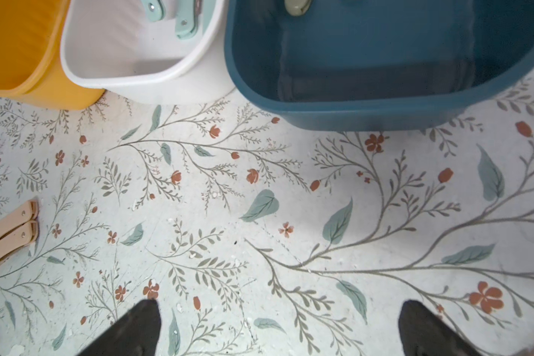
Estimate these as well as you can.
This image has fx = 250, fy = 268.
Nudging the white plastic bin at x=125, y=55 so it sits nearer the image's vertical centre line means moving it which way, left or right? Right
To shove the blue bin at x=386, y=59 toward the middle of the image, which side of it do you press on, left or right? Right
